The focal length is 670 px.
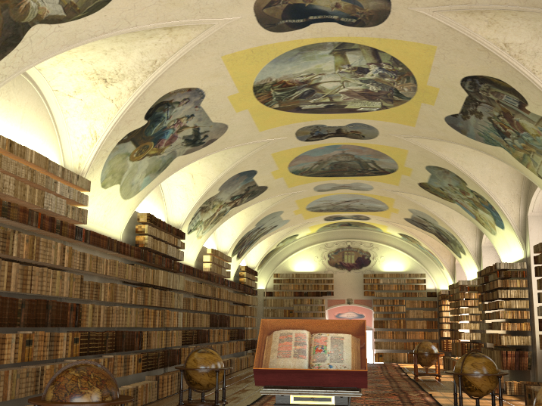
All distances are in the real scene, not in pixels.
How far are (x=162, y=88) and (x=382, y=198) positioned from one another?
661 inches

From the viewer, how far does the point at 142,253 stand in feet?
56.7

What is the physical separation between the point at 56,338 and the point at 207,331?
41.4ft

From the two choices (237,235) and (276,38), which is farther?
(237,235)

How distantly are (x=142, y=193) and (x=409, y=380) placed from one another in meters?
12.5

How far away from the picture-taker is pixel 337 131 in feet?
64.4

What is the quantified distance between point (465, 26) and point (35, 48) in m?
7.25

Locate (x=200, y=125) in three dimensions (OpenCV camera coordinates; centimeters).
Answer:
(-174, -192, 1647)

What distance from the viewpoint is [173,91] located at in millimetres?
14095

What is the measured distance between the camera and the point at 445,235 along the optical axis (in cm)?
3005

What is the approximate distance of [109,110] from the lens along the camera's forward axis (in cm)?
1361

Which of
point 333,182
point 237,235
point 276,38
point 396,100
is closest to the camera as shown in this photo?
point 276,38

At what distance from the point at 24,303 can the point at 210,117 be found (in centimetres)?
694

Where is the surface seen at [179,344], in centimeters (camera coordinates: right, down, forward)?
(-282, 434, 2061)

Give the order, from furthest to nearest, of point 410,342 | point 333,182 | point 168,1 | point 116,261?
point 410,342, point 333,182, point 116,261, point 168,1

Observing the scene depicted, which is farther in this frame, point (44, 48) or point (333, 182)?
point (333, 182)

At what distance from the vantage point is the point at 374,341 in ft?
126

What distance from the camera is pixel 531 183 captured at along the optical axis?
19.8m

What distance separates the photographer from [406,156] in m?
21.3

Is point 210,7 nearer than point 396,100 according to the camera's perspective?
Yes

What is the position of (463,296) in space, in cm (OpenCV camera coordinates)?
(792, 386, 2771)

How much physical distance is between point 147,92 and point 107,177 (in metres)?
2.62

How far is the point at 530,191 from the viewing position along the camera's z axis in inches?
786
